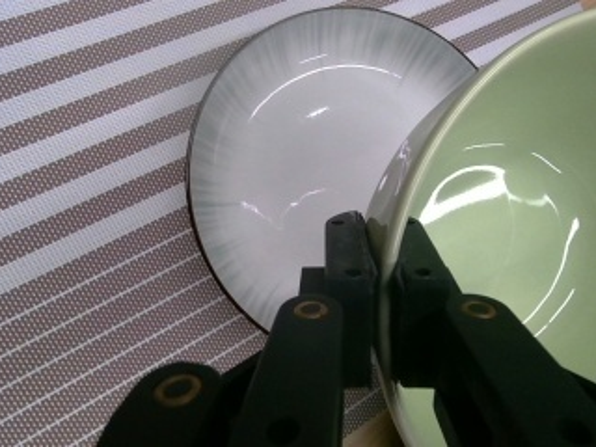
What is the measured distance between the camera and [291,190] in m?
0.217

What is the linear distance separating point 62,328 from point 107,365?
27 millimetres

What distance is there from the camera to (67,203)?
0.201 metres

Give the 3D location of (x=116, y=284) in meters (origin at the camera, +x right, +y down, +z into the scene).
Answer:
(-0.087, 0.029, 0.203)

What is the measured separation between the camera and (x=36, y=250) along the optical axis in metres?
0.197

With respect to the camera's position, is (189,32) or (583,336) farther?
(189,32)

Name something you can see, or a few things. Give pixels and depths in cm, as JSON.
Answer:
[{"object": "pale green bowl", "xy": [570, 187], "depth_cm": 16.1}, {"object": "white plate", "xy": [278, 140], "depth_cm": 21.7}]

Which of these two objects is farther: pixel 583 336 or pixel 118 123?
pixel 118 123

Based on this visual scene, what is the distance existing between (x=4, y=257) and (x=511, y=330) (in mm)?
213

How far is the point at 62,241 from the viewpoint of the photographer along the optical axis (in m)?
0.199

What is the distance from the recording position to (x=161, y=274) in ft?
0.681

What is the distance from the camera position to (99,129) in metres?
0.205

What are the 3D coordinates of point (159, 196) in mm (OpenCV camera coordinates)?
(-69, -14, 209)

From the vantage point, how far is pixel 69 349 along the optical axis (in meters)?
0.198

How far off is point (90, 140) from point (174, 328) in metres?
0.101

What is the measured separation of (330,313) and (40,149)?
18.8cm

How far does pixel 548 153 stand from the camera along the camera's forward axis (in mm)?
158

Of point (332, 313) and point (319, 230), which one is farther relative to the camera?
point (319, 230)
